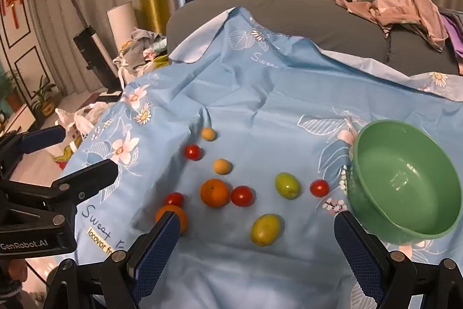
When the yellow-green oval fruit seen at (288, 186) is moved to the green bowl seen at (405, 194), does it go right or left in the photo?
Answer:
right
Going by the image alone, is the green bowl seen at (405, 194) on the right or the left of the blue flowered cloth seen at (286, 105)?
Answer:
right
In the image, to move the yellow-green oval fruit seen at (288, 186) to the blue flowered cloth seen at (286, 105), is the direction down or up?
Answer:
up
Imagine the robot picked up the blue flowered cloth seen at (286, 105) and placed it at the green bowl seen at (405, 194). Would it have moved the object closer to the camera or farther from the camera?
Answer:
closer
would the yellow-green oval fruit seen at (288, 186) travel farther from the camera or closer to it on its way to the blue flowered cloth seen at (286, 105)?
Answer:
farther
